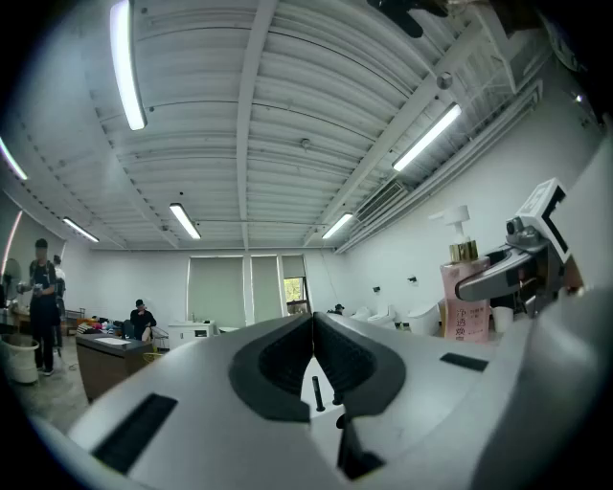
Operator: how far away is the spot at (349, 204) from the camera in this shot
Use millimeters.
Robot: 2961mm
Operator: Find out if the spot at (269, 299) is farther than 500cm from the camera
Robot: No
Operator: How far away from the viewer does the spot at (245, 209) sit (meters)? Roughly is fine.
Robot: 2.35m
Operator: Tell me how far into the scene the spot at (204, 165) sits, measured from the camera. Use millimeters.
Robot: 1524mm
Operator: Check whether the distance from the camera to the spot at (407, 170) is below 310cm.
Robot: Yes
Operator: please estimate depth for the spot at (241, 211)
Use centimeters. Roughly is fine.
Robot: 239cm
